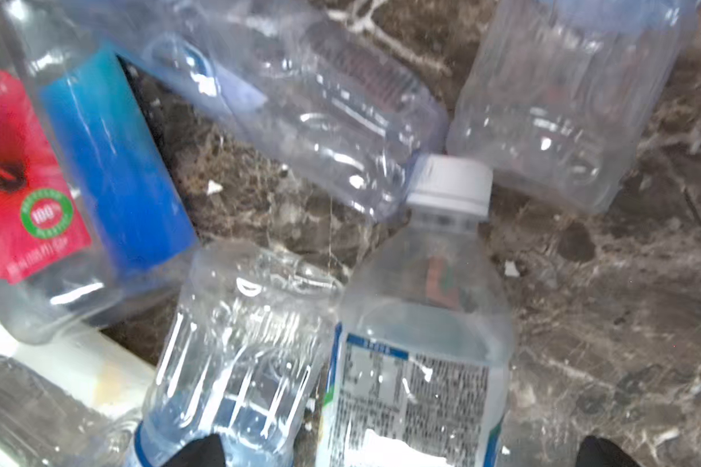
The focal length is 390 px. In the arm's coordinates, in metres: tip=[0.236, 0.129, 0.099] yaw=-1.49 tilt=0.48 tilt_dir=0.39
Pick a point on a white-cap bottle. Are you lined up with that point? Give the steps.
White-cap bottle: pixel (415, 401)
Spot straight below the gripper: (406, 411)
Gap right in the image: about 0.003 m
Gap up in the image: about 0.004 m
Image right, in the arm's axes = (cos(yaw), sin(yaw)) = (cos(-1.49), sin(-1.49)) = (0.081, -0.997)
Image up, in the arm's axes = (-sin(yaw), cos(yaw)) = (0.997, 0.081)
Move = gap right * image right + gap up * image up = 0.003 * (0.081, -0.997) + 0.004 * (0.997, 0.081) = (0.004, -0.003) m
Goal = tip + move = (0.236, 0.129) + (0.004, -0.003) = (0.240, 0.126) m
Length of the move = sqrt(0.004^2 + (-0.003)^2) = 0.005 m
Lined up (within 0.02 m)? 0.005 < 0.02, so yes
